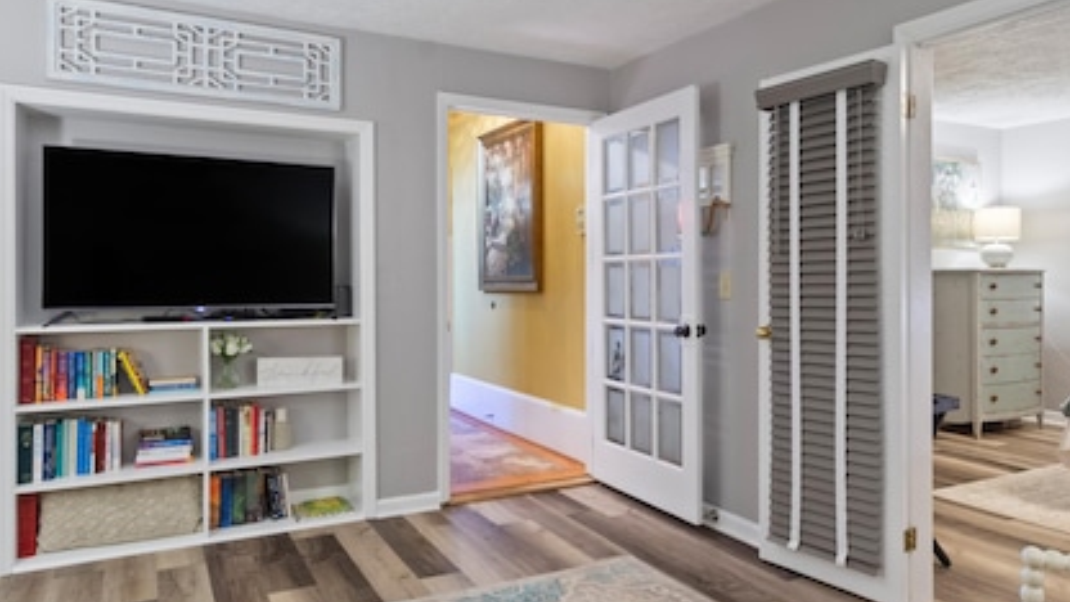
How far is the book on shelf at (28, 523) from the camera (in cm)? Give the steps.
Endpoints: (29, 494), (28, 558)
True size ≈ 26.3 cm
Size in the image = √((29 − 28)² + (558 − 494)²) = 64 px
Focal length ≈ 720 px
Depth = focal length × true size ÷ size in the image = 720 × 26.3 ÷ 64 = 295.9 cm
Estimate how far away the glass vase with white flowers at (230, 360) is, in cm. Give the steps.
Endpoints: (230, 331), (230, 389)
True size ≈ 27.5 cm
Size in the image = 389 − 331 = 58 px
Depth = focal length × true size ÷ size in the image = 720 × 27.5 ÷ 58 = 341.4 cm
